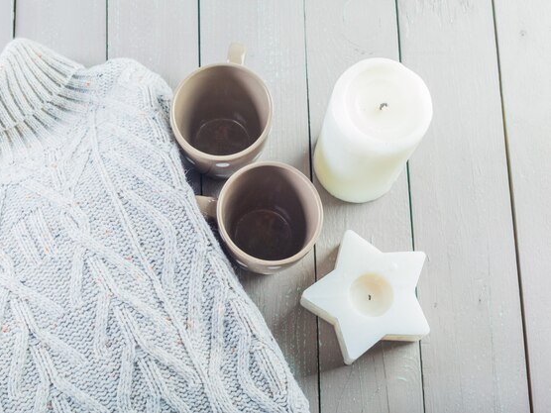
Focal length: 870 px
Question: Could you tell me whether the mug rim seen at (257, 258) would fit into a gap 4.3 cm wide?
Answer: No

Question: How long is the white pillar candle seen at (371, 129) physically (cm)? A rough figure will do. Number only.
Answer: 12

Question: I need the width of the beige ceramic mug seen at (222, 115). (Unit: cm) A rough figure will do. Number only.
Answer: 8

Question: Tell me how wide the star-shaped candle seen at (369, 296) is. (Unit: cm) A rough figure will do. Number only.
Answer: 10

Question: In the real world, how wide is the white pillar candle seen at (371, 129) (cm)? A rough figure will do. Number only.
Answer: 8

Question: If you measured straight from the star-shaped candle seen at (369, 296) to the white pillar candle seen at (371, 129) with a ruler, what would you get (cm)? A rough figure will do. Number only.
Answer: 16

